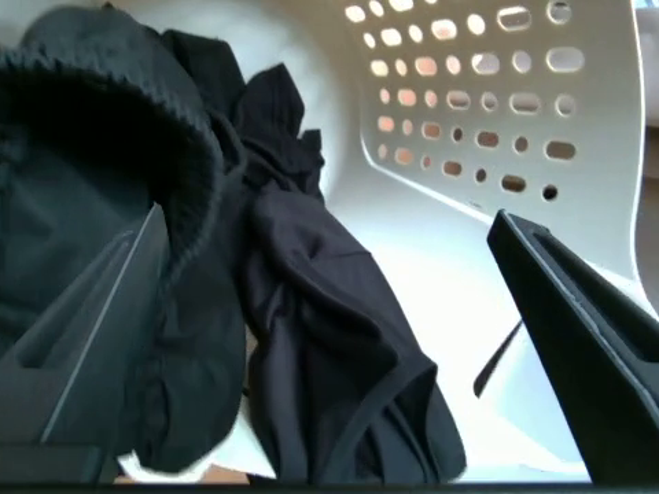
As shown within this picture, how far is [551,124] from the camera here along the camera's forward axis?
13.62 inches

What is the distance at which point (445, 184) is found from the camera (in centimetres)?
45.9

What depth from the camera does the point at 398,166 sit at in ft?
1.653

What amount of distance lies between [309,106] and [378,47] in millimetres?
109

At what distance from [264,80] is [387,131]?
0.485ft

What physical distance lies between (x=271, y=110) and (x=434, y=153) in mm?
183

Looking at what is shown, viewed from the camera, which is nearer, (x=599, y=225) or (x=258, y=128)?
(x=599, y=225)

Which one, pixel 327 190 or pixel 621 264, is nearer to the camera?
pixel 621 264

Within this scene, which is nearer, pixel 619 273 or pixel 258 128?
pixel 619 273

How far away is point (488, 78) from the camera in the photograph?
37.3 cm

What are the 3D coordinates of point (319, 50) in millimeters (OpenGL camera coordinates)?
(-13, 220, -494)

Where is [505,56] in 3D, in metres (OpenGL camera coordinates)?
(0.135, 0.146, -0.349)

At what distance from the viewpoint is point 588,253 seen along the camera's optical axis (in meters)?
0.350

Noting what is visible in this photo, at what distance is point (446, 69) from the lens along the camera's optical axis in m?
0.401

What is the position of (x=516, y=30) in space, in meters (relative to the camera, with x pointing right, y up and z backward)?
(0.135, 0.157, -0.330)

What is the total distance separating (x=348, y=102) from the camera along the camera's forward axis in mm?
523

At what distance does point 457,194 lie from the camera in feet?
1.472

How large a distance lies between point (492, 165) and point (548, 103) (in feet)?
0.247

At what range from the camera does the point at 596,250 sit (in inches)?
13.56

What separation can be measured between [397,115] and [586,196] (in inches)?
8.33

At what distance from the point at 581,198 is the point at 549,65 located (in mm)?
101
